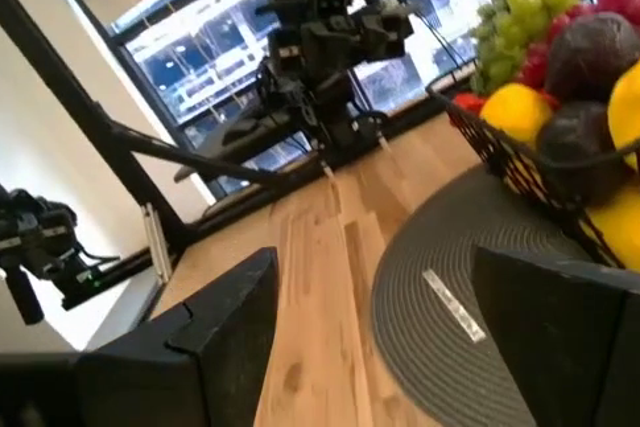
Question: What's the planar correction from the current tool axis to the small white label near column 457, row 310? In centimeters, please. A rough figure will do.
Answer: It's 8 cm to the right and 15 cm down in the gripper's frame.

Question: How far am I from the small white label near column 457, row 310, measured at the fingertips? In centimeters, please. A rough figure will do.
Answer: About 25 cm straight-line.

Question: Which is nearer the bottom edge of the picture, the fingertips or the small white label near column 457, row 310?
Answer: The small white label near column 457, row 310 is closer to the bottom edge than the fingertips.

